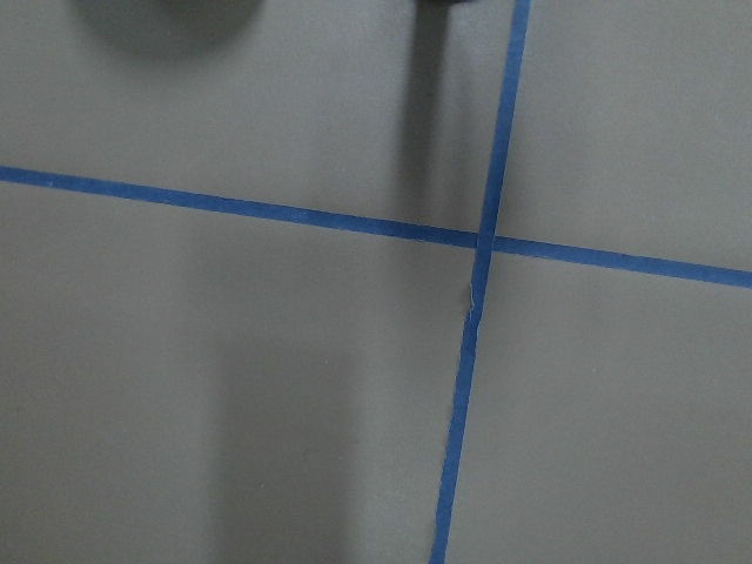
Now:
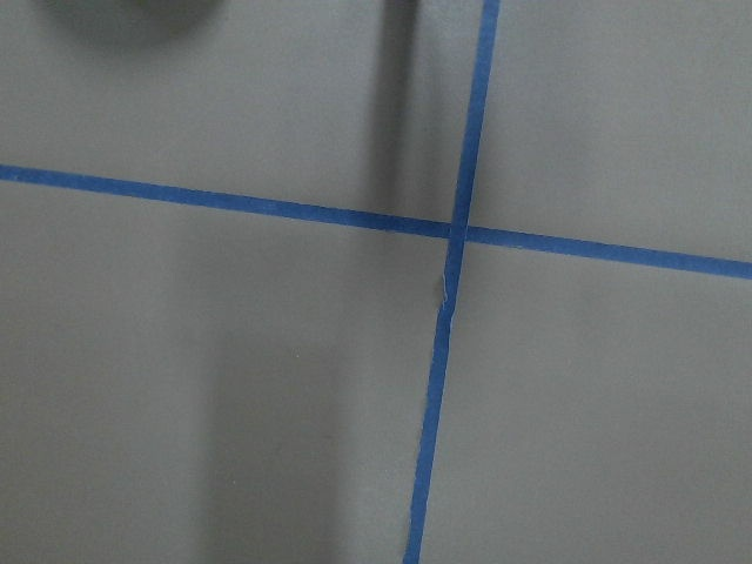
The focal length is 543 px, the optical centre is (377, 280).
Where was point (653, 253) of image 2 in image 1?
[677, 264]
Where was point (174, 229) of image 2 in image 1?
[206, 236]
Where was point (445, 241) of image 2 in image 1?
[473, 251]
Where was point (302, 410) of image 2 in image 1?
[330, 415]
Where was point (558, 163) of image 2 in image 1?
[584, 176]
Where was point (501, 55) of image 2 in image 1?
[528, 70]
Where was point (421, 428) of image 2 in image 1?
[447, 434]
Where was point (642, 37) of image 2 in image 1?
[666, 54]
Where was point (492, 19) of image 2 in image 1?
[520, 35]
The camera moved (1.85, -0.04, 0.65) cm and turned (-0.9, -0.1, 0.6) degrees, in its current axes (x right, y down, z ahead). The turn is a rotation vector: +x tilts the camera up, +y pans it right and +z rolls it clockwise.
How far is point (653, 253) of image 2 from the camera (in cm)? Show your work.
Match in image 1: (677, 264)
Lens distortion: small
With the camera's turn undone = (677, 264) rotated by (0.9, 0.1, -0.6) degrees = (678, 252)
Disparity in x = 678 − 653 = 25 px
Pixels from centre = 678 − 377 = 301 px
Depth = (focal length × move right − pixels from centre × move ahead) / disparity = (543 × 1.85 − 301 × 0.65) / 25 = (1004.55 − 195.65) / 25 = 808.9 / 25 = 32.4 cm
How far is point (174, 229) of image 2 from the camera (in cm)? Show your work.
Match in image 1: (206, 236)
Lens distortion: small
With the camera's turn undone = (206, 236) rotated by (0.9, 0.1, -0.6) degrees = (206, 229)
Disparity in x = 206 − 174 = 32 px
Pixels from centre = 206 − 377 = -171 px
Depth = (focal length × move right − pixels from centre × move ahead) / disparity = (543 × 1.85 − (-171) × 0.65) / 32 = (1004.55 − (-111.15)) / 32 = 1115.7 / 32 = 34.9 cm
